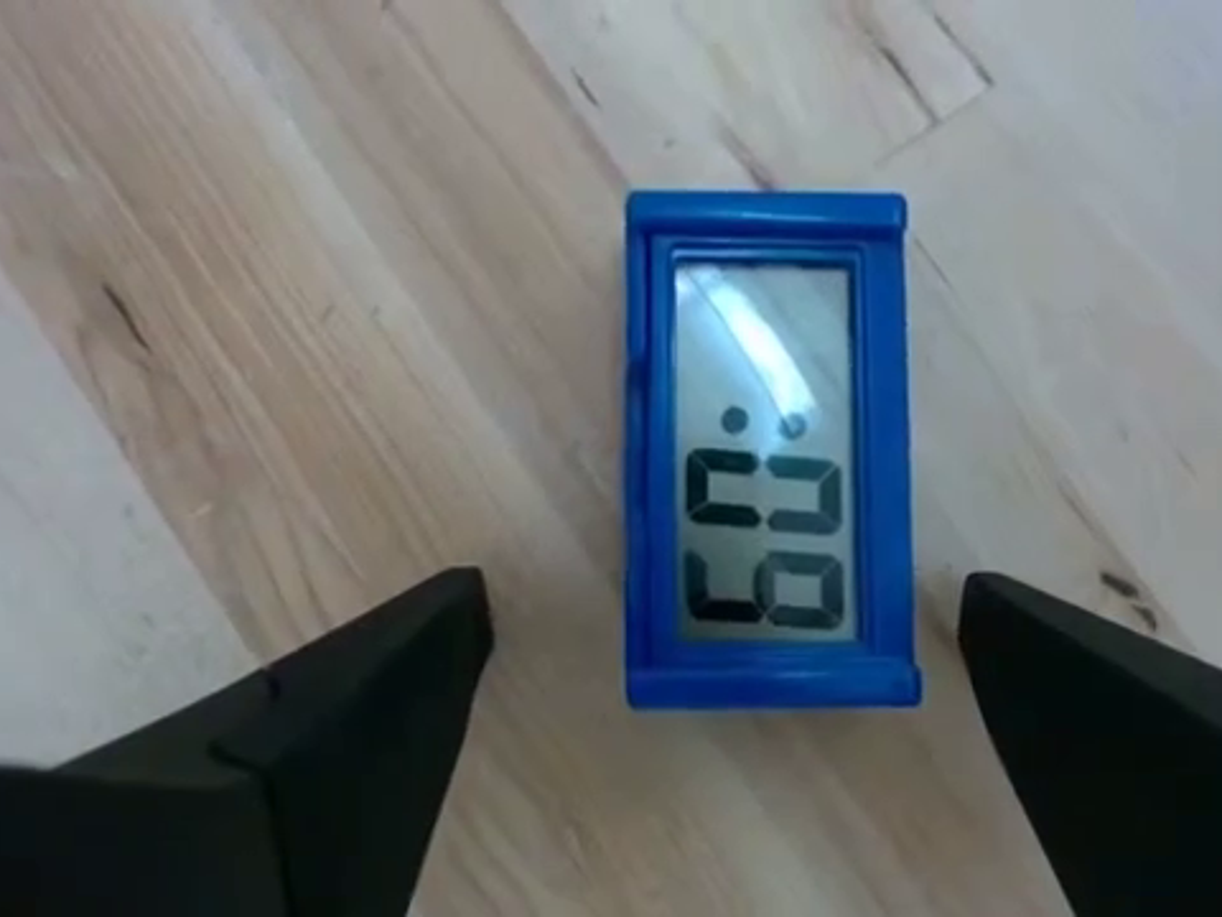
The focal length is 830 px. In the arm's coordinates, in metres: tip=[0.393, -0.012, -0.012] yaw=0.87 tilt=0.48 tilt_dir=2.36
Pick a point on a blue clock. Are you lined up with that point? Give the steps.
Blue clock: pixel (767, 447)
Where the gripper would land: (727, 605)
Error right in the image ≈ 0.002 m
Error up in the image ≈ 0.018 m
Image right, in the arm's axes = (cos(yaw), sin(yaw)) = (cos(0.87), sin(0.87)) = (0.645, 0.764)
Image up, in the arm's axes = (-sin(yaw), cos(yaw)) = (-0.764, 0.645)
Move = error right * image right + error up * image up = 0.002 * (0.645, 0.764) + 0.018 * (-0.764, 0.645) = (-0.012, 0.013) m
New position = tip + move = (0.393, -0.012) + (-0.012, 0.013) = (0.381, 0.001) m
Distance to move = sqrt((-0.012)^2 + 0.013^2) = 0.018 m
Lined up (within 0.02 m)? 0.018 < 0.02, so yes
